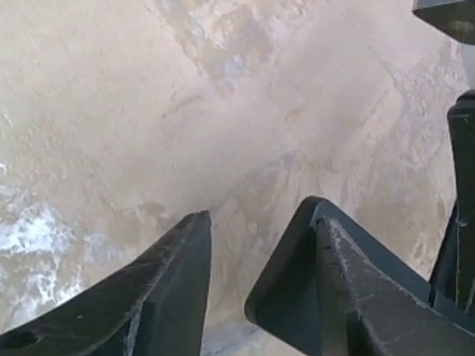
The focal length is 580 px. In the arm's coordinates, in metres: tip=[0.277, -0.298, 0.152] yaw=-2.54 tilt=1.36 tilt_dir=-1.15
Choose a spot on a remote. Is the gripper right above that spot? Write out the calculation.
Remote: pixel (281, 294)
Where the gripper would land: (53, 304)
Error right in the image ≈ 0.009 m
Error up in the image ≈ -0.015 m
Image right, in the arm's axes = (cos(yaw), sin(yaw)) = (cos(-2.54), sin(-2.54)) = (-0.824, -0.566)
Image up, in the arm's axes = (-sin(yaw), cos(yaw)) = (0.566, -0.824)
Move = error right · image right + error up · image up = 0.009 · (-0.824, -0.566) + (-0.015) · (0.566, -0.824) = (-0.016, 0.007) m
Goal = tip + move = (0.277, -0.298) + (-0.016, 0.007) = (0.261, -0.291) m
Length of the move = √((-0.016)² + 0.007²) = 0.017 m
Lined up (within 0.02 m)? 0.017 < 0.02, so yes
